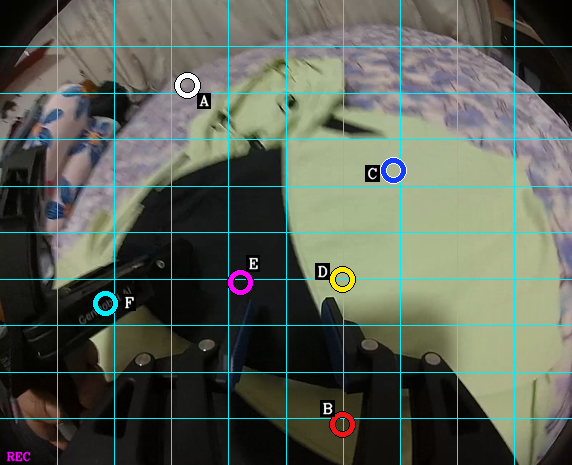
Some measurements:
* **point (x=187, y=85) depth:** 23.7 inches
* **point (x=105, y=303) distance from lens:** 3.0 inches
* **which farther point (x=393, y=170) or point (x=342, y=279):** point (x=393, y=170)
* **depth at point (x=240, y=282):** 6.0 inches
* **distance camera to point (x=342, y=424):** 3.5 inches
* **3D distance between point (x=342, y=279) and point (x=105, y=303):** 5.5 inches
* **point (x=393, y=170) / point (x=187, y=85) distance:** 33.2 inches
